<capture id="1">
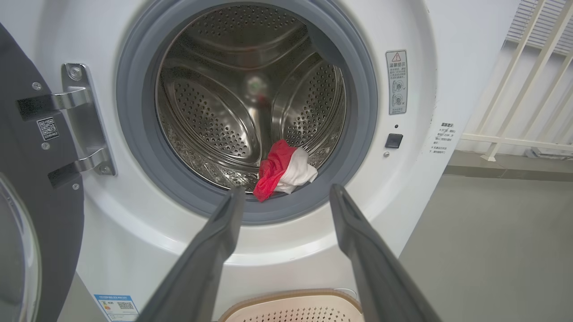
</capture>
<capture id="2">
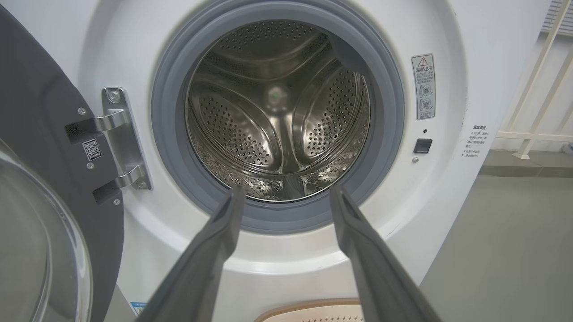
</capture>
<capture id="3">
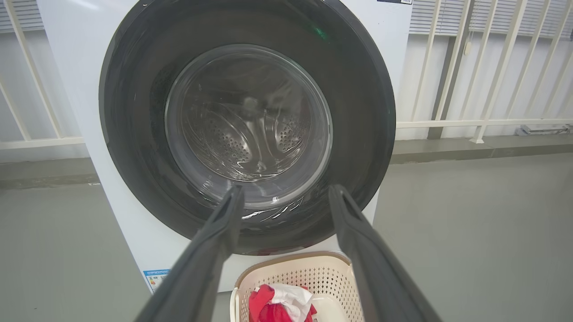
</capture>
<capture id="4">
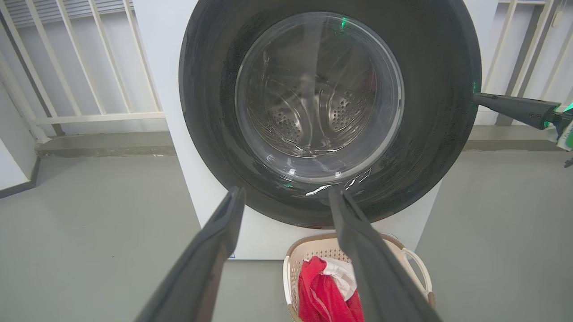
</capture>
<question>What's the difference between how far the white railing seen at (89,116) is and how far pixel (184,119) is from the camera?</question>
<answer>79.7 centimetres</answer>
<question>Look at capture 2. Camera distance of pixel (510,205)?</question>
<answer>96.2 centimetres</answer>
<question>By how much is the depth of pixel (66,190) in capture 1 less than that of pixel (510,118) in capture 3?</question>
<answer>117.6 centimetres</answer>
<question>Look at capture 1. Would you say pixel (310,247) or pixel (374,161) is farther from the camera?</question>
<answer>pixel (310,247)</answer>
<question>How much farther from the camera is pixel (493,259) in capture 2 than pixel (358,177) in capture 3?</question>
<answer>28.1 centimetres</answer>
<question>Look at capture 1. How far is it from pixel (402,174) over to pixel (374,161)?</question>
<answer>5.2 centimetres</answer>
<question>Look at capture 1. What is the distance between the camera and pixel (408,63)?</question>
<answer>27.3 centimetres</answer>
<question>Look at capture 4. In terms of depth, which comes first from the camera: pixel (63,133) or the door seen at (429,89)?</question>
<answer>the door seen at (429,89)</answer>
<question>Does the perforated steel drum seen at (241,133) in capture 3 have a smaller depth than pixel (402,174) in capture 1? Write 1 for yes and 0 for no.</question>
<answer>0</answer>
